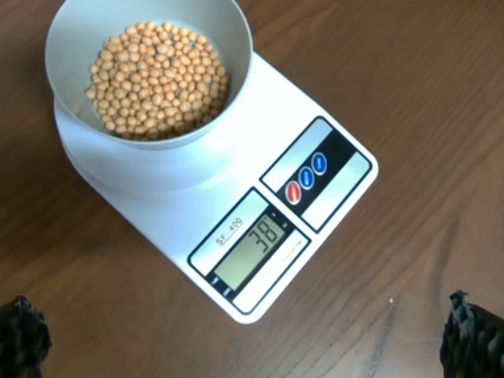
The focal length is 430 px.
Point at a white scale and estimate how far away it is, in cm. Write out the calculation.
Position in the image: (274, 112)
Endpoints: (139, 230), (281, 75)
Apparent size = √((281 − 139)² + (230 − 75)²) = 210 px
Actual size ≈ 15.1 cm
Distance = focal length × actual size ÷ apparent size = 430 × 15.1 ÷ 210 = 30.9 cm
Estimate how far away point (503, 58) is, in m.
0.362
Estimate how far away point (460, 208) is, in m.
0.323
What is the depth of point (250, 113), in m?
0.297
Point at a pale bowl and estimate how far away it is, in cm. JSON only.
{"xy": [72, 32], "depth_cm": 26.0}
